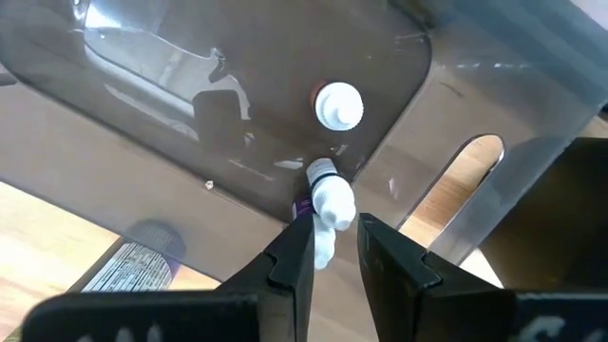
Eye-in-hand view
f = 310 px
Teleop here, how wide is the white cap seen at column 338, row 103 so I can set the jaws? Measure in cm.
1.8 centimetres.

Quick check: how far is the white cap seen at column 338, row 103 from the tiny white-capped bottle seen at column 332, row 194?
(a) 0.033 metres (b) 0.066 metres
a

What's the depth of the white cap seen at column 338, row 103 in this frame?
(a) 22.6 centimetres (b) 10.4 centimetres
b

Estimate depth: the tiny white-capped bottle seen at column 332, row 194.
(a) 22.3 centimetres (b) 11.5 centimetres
b

